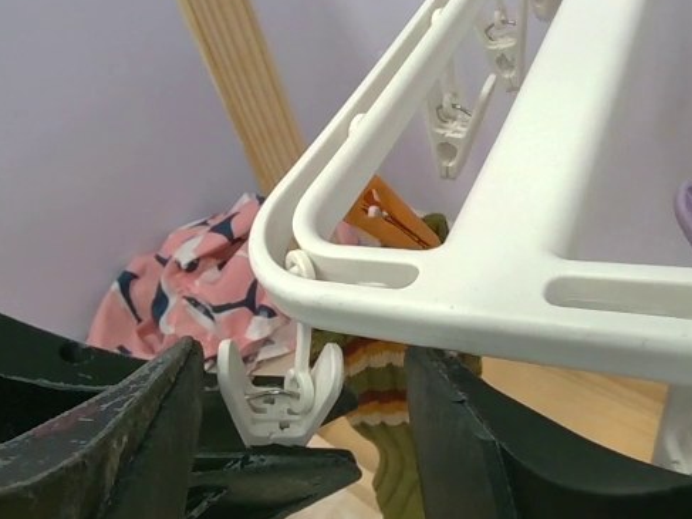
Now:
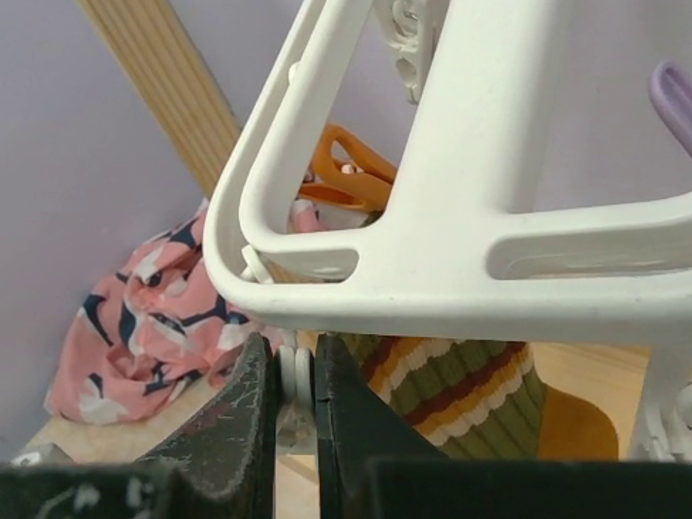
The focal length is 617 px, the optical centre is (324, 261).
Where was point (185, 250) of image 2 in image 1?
[223, 242]
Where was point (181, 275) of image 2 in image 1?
[216, 264]
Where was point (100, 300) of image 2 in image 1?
[133, 277]
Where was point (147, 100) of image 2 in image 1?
[231, 111]
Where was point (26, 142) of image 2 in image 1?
[86, 122]
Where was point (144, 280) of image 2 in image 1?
[182, 265]
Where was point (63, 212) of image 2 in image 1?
[110, 190]
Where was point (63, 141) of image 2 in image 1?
[119, 124]
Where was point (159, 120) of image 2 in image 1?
[238, 130]
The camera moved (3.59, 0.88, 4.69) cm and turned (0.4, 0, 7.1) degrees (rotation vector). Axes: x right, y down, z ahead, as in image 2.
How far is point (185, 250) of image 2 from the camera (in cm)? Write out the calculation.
In image 1: (223, 242)
Lens distortion: small
Corrected for the turn = (223, 242) rotated by (-0.4, 0, -7.1) degrees = (222, 259)
Shift in x = 222 - 185 = 37 px
Pixels from centre = 222 - 324 = -102 px
Depth = (focal length · move right - pixels from centre · move ahead) / shift = (617 · 3.59 - (-102) · 4.69) / 37 = (2215.03 - (-478.38)) / 37 = 2693.41 / 37 = 72.8 cm
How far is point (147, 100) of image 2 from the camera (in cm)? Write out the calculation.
In image 1: (231, 111)
Lens distortion: small
Corrected for the turn = (231, 111) rotated by (-0.4, 0, -7.1) degrees = (214, 128)
Shift in x = 214 - 147 = 67 px
Pixels from centre = 214 - 324 = -110 px
Depth = (focal length · move right - pixels from centre · move ahead) / shift = (617 · 3.59 - (-110) · 4.69) / 67 = (2215.03 - (-515.9)) / 67 = 2730.93 / 67 = 40.8 cm
